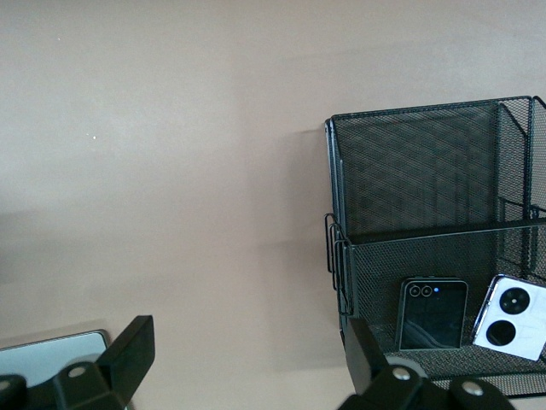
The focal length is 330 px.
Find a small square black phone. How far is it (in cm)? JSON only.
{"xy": [432, 313], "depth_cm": 37.2}
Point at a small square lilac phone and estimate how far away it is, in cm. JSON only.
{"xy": [510, 319], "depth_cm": 37.1}
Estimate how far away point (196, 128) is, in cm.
46.8
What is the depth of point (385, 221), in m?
0.488
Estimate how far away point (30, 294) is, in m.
0.515
